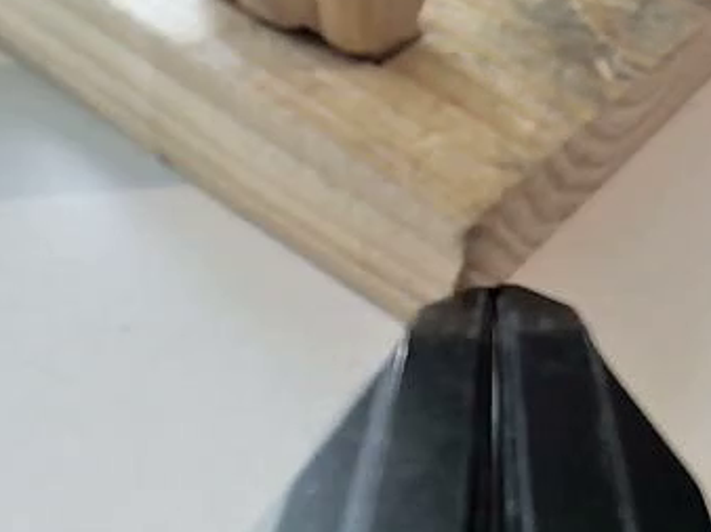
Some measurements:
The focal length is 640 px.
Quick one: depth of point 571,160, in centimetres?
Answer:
10.8 cm
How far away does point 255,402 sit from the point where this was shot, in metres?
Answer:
0.099 m
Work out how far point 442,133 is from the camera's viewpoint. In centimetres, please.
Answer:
10.1 cm
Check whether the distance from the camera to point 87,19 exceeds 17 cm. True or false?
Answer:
false
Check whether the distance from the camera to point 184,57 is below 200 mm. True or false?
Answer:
true
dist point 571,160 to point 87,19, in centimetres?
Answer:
8.9 cm
